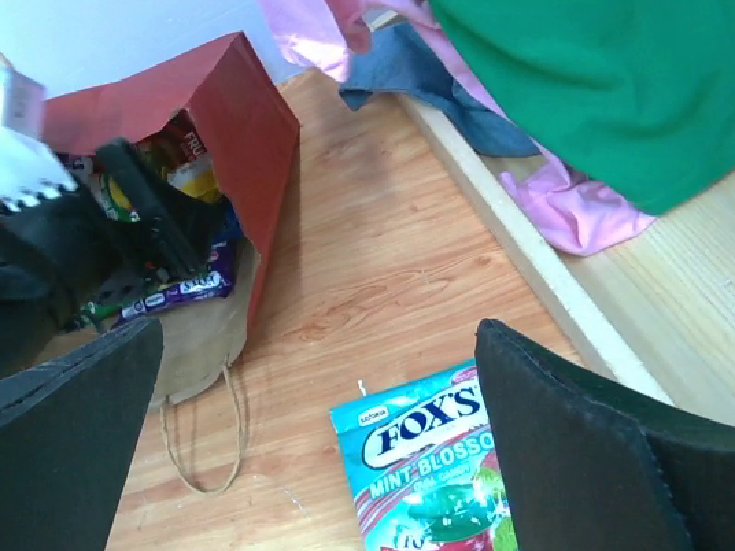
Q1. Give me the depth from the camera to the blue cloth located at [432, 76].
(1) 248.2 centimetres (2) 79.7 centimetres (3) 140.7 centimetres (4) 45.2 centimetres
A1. (4)

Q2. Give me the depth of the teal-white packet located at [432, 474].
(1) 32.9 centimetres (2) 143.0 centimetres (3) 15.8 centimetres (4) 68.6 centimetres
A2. (1)

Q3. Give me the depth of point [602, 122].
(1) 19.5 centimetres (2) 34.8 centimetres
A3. (2)

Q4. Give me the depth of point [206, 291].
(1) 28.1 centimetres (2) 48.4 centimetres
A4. (2)

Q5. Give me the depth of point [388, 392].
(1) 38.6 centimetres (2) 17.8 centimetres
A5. (1)

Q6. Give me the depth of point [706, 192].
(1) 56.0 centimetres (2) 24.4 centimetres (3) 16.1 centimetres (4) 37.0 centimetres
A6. (4)

